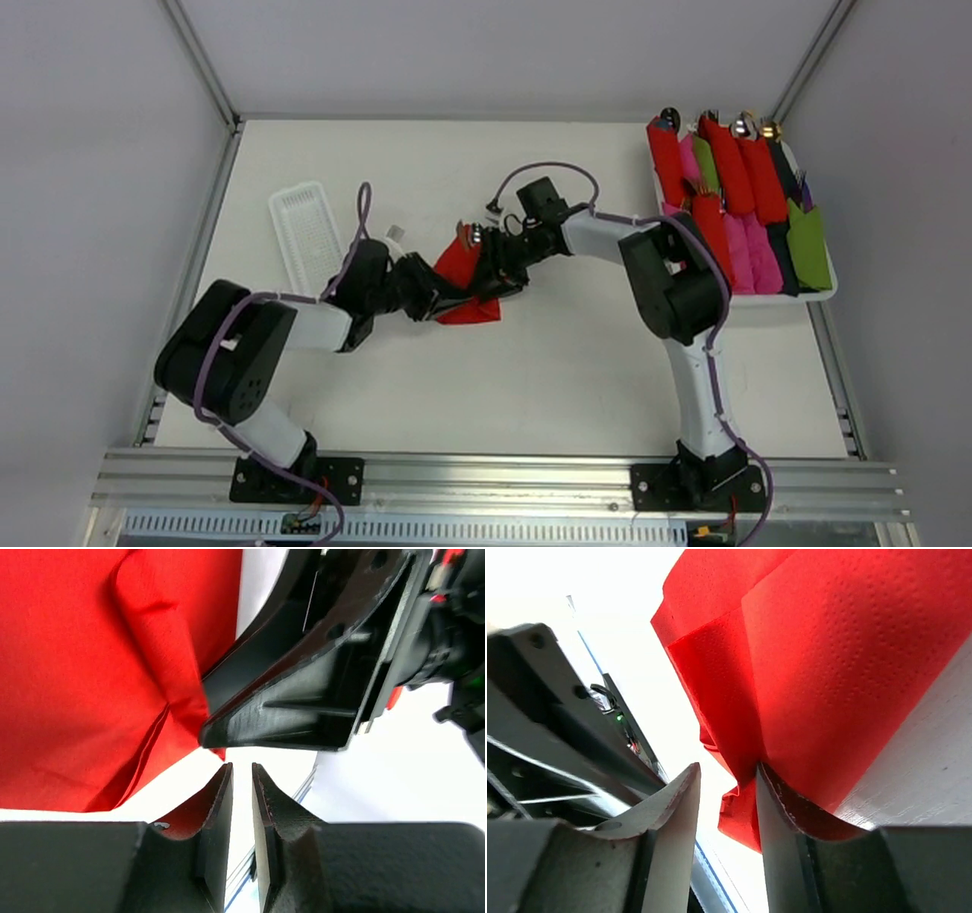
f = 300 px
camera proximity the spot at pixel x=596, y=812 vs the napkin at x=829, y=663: the napkin at x=829, y=663
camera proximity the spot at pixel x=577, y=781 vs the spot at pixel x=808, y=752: the spot at pixel x=808, y=752
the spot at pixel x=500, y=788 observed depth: 6 inches
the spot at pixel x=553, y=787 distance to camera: 6 inches
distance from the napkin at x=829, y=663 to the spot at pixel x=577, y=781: 5 inches
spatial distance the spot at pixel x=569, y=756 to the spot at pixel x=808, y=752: 4 inches
